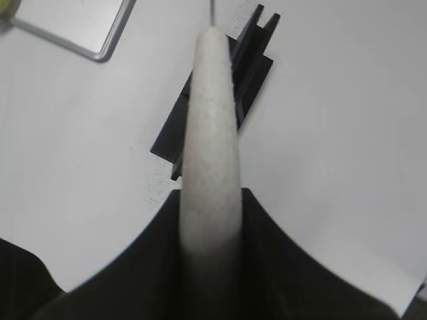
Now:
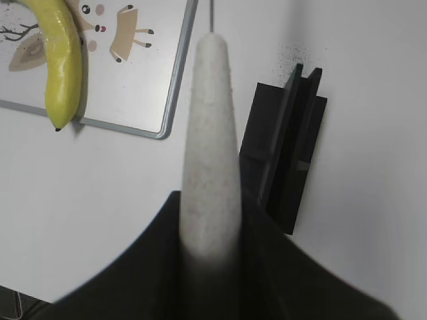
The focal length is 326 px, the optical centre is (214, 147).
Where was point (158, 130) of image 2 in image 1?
[98, 50]
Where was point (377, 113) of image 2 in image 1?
[311, 86]
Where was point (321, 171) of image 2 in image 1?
[252, 129]
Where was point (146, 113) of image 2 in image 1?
[89, 29]
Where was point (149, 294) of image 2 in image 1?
on the gripper
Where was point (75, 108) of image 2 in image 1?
[6, 4]
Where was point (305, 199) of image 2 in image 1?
hidden
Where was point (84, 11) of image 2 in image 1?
out of view
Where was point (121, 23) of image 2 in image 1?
out of view
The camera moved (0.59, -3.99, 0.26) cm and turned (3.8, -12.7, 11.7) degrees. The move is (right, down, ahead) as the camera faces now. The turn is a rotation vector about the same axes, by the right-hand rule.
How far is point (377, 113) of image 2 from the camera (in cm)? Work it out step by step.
In image 1: (311, 86)
Lens distortion: small
Corrected for the turn = (311, 86) rotated by (-3.8, 12.7, -11.7) degrees = (380, 76)
Shift in y = 76 - 113 = -37 px
Pixels from centre = 76 - 147 = -71 px
Depth = (focal length * move down - pixels from centre * move ahead) / shift = (326 * (-3.99) - (-71) * 0.26) / (-37) = (-1300.74 - (-18.46)) / (-37) = -1282.28 / (-37) = 34.7 cm
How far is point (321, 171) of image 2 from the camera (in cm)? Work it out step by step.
In image 1: (252, 129)
Lens distortion: small
Corrected for the turn = (252, 129) rotated by (-3.8, 12.7, -11.7) degrees = (325, 135)
Shift in y = 135 - 171 = -36 px
Pixels from centre = 135 - 147 = -12 px
Depth = (focal length * move down - pixels from centre * move ahead) / shift = (326 * (-3.99) - (-12) * 0.26) / (-36) = (-1300.74 - (-3.12)) / (-36) = -1297.62 / (-36) = 36.0 cm
